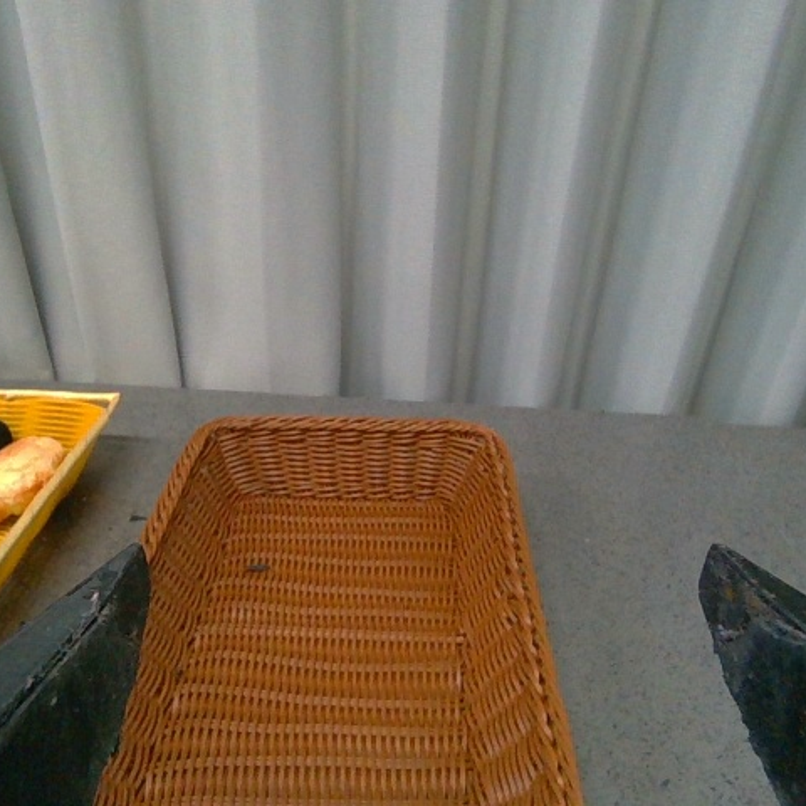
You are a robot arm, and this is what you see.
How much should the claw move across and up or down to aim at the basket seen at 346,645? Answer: Left by 1.5 centimetres, down by 25.9 centimetres
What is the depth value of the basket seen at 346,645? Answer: 40.9 centimetres
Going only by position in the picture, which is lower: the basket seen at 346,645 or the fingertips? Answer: The basket seen at 346,645
